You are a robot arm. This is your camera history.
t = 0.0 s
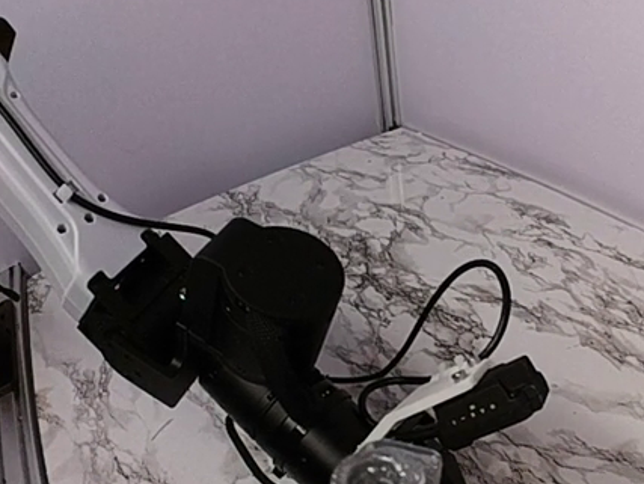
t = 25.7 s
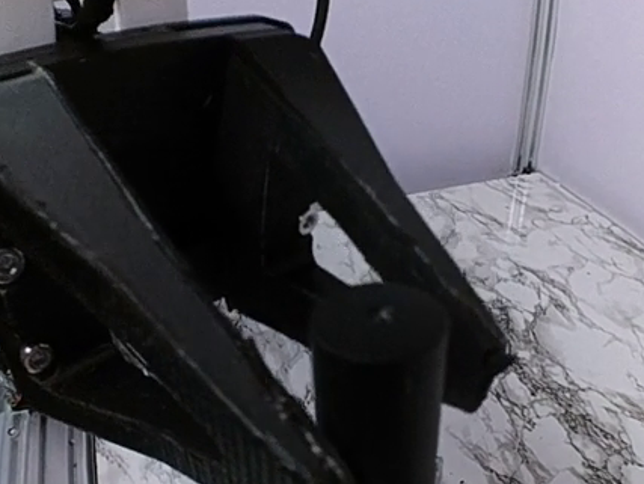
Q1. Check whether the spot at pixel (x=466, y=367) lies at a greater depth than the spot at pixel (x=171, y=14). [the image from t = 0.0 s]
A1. no

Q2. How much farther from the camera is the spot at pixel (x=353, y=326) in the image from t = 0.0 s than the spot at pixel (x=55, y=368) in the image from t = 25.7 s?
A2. 421 mm

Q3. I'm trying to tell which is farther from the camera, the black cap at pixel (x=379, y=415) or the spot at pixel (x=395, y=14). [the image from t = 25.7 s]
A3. the spot at pixel (x=395, y=14)

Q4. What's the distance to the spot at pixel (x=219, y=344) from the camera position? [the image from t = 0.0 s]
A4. 258 mm

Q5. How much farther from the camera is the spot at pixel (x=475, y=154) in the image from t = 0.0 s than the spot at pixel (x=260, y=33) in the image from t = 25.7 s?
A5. 715 mm

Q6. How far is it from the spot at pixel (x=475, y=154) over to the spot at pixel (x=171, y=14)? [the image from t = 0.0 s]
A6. 536 mm

